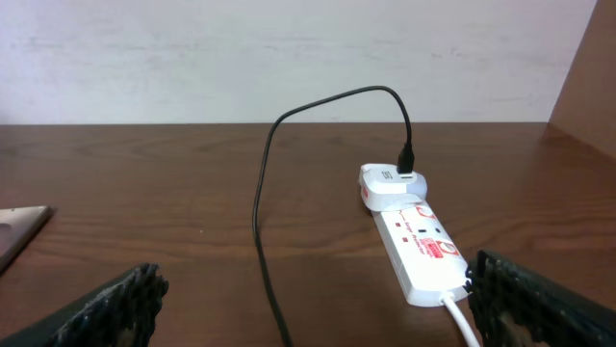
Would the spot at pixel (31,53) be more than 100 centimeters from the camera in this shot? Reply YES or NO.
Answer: NO
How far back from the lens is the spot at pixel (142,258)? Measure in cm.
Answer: 31.4
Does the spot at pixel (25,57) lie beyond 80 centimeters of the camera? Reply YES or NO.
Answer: NO
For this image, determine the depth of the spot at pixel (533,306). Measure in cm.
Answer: 6.8
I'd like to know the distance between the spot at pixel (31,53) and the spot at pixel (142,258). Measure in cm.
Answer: 46.6
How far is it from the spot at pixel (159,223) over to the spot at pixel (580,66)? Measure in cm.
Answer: 75.3
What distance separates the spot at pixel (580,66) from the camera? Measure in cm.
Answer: 57.1
